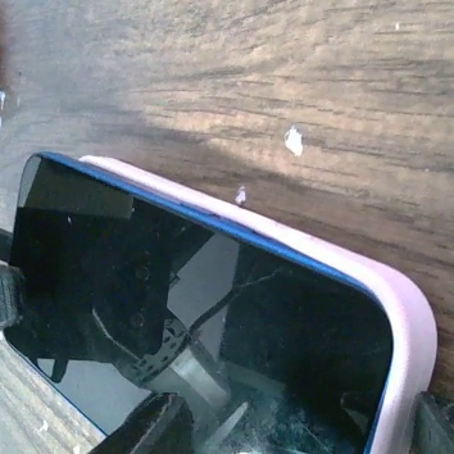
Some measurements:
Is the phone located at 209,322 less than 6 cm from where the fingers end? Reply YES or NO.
YES.
